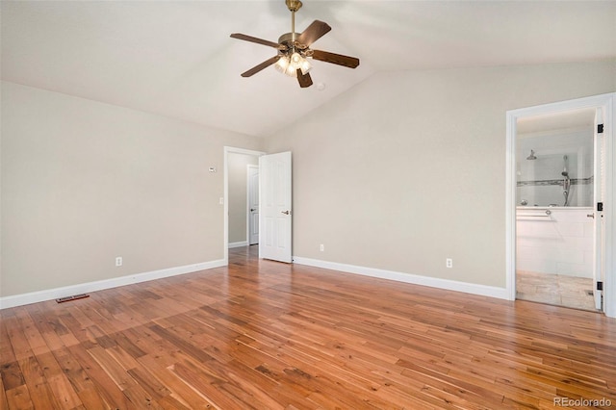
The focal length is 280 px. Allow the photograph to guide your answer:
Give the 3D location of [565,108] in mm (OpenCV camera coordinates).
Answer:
(2852, -1071, 3086)

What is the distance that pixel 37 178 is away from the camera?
339 centimetres

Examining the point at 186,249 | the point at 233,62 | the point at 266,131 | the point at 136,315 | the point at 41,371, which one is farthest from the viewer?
the point at 266,131

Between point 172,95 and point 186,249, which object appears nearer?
point 172,95

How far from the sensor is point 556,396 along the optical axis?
172 centimetres

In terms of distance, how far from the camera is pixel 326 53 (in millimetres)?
2656

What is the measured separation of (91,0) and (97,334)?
2953 mm

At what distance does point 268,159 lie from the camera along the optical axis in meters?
5.94

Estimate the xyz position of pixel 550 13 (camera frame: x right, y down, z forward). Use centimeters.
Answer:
(194, -153, 223)

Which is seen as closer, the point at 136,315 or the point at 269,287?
the point at 136,315

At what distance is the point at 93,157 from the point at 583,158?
776 centimetres

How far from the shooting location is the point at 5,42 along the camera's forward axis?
2.69 meters

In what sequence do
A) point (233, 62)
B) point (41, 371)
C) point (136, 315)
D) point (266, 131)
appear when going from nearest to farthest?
point (41, 371) → point (136, 315) → point (233, 62) → point (266, 131)

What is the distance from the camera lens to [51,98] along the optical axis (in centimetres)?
349

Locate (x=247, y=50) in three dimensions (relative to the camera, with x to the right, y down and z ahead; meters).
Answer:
(-0.74, -1.89, 3.41)

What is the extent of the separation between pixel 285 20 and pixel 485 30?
2004 mm

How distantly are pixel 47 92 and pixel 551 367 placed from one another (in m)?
5.81

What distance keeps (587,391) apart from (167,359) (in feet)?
9.47

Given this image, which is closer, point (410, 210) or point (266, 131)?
point (410, 210)

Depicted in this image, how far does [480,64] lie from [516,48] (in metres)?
0.58

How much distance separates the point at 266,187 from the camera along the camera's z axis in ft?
19.7

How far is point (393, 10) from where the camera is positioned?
2.59m

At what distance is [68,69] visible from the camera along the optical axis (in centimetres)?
316
